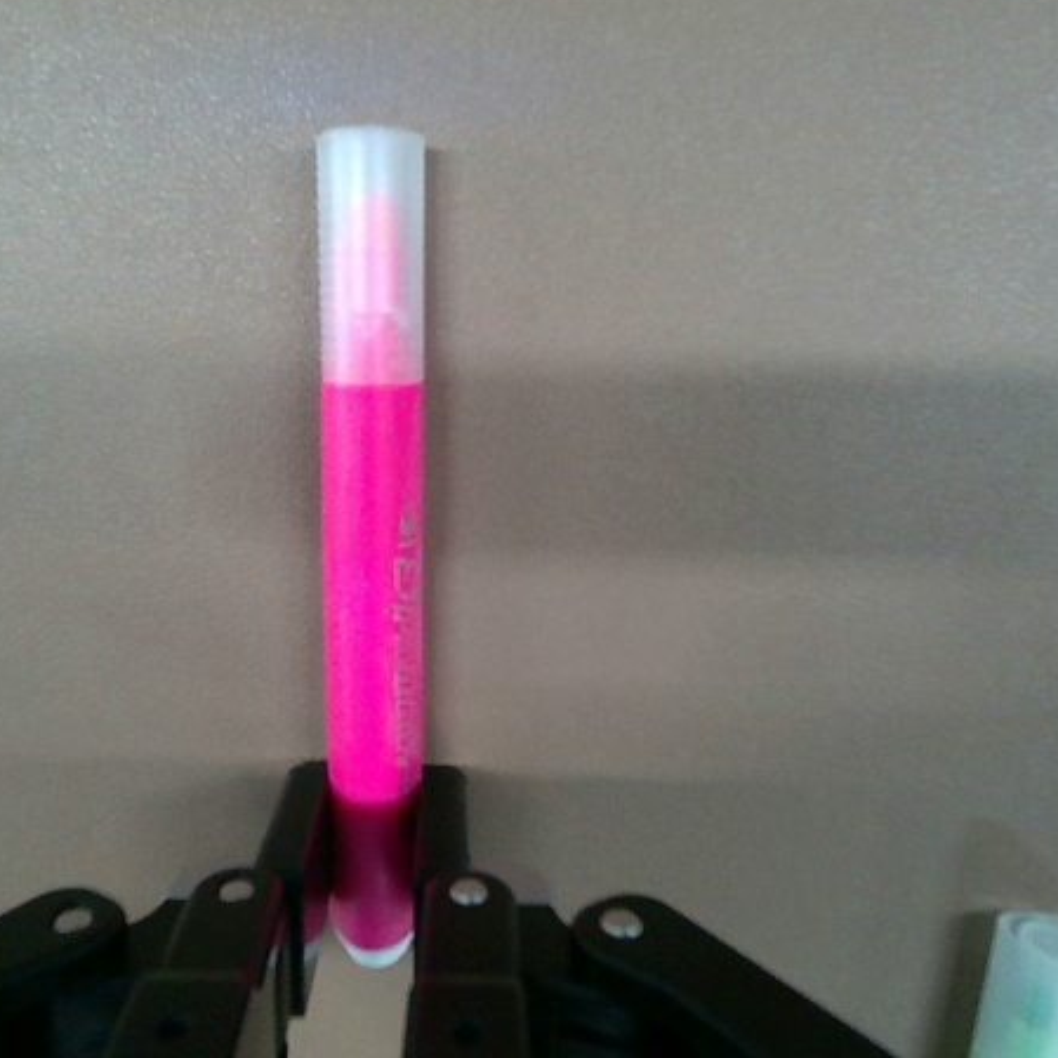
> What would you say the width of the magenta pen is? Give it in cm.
1.4
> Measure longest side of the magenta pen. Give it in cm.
12.7
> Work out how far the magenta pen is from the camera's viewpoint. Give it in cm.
13.0
